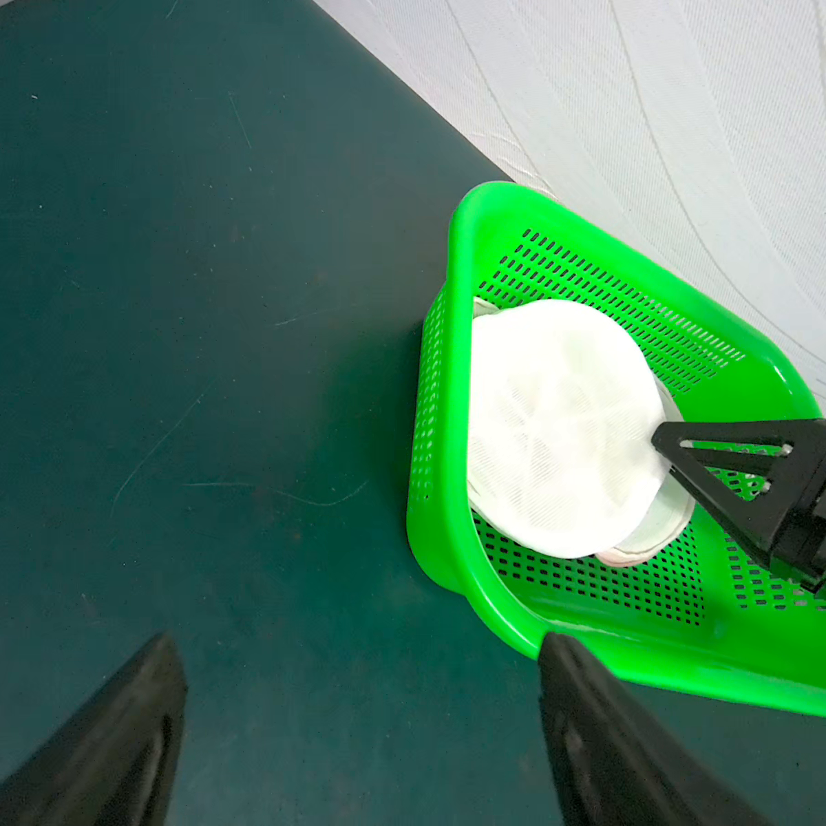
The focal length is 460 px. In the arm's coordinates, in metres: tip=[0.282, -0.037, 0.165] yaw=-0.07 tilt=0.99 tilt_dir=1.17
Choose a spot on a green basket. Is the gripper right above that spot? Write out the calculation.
Green basket: at (690, 623)
Going straight down, the gripper lands at: (220, 646)
Gap right in the picture ≈ 0.356 m
Gap up in the picture ≈ 0.009 m
Picture right, in the arm's axes = (cos(yaw), sin(yaw)) = (cos(-0.07), sin(-0.07)) = (0.998, -0.070)
Picture up, in the arm's axes = (-sin(yaw), cos(yaw)) = (0.070, 0.998)
Move = gap right × picture right + gap up × picture up = 0.356 × (0.998, -0.070) + 0.009 × (0.070, 0.998) = (0.356, -0.016) m
New position = tip + move = (0.282, -0.037) + (0.356, -0.016) = (0.638, -0.053) m
Distance to move = √(0.356² + (-0.016)²) = 0.356 m
Lined up (within 0.02 m)? 0.356 ≥ 0.02, so no
